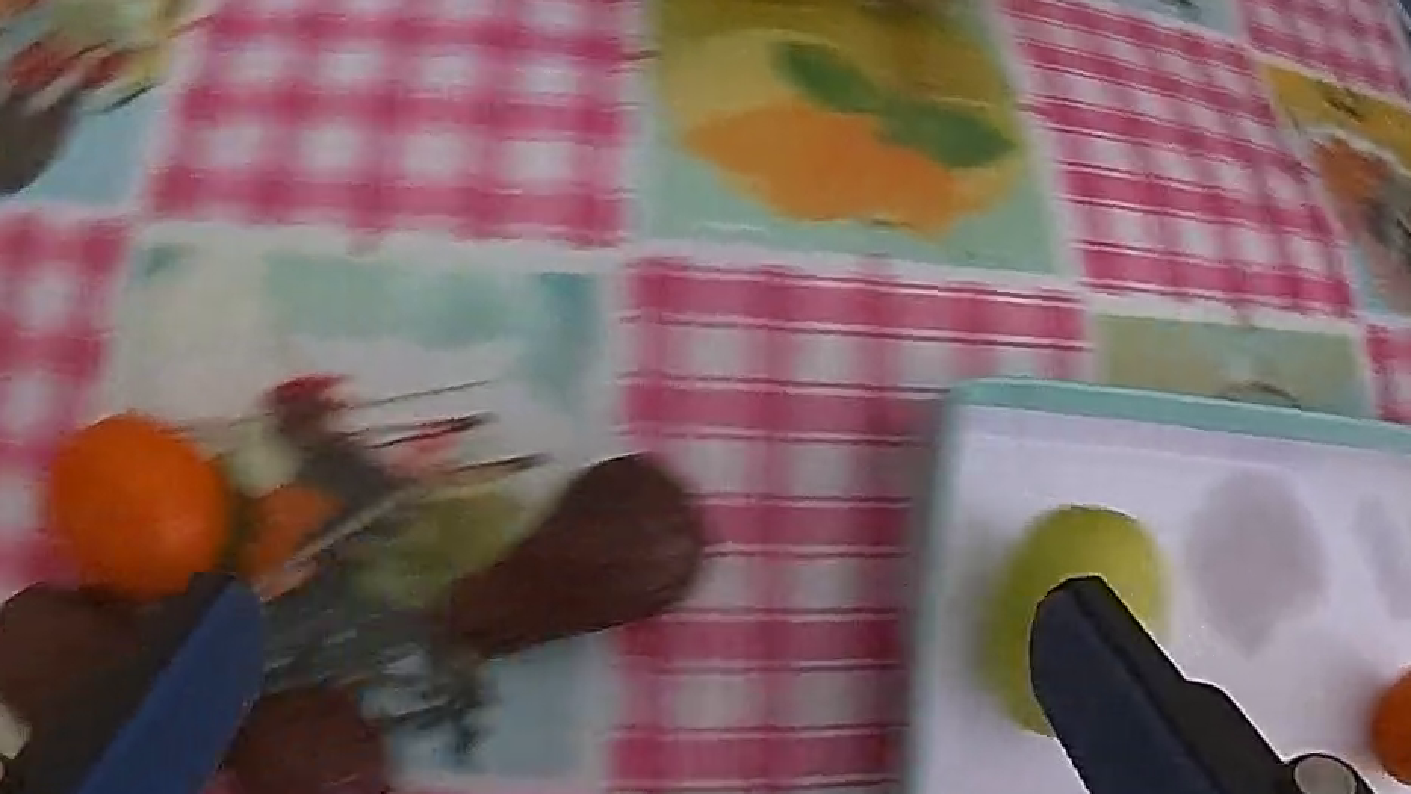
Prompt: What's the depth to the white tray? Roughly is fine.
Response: 21 cm

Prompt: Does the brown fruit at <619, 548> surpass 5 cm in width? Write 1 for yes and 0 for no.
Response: 0

